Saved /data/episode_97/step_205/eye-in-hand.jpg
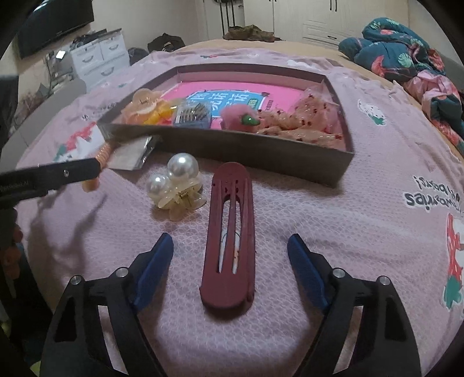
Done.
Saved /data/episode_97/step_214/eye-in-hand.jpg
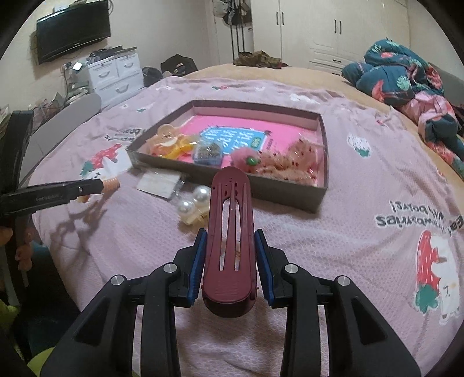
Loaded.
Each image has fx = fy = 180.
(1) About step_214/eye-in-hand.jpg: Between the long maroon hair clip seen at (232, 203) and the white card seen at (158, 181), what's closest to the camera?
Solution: The long maroon hair clip, I think.
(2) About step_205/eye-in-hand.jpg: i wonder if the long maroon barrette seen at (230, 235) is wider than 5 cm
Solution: no
